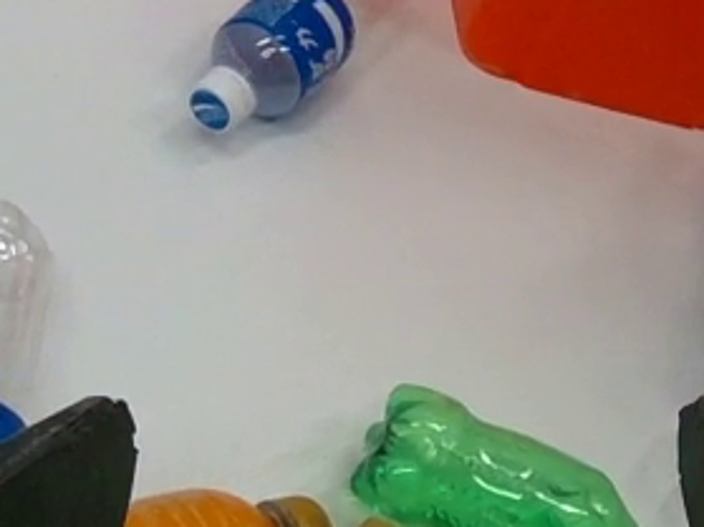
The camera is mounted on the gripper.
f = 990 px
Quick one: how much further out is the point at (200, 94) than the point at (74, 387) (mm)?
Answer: 95 mm
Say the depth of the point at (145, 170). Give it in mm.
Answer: 543 mm
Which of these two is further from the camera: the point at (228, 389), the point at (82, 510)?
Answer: The point at (228, 389)
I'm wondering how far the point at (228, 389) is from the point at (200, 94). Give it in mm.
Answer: 169 mm
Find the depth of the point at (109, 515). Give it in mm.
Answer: 143 mm
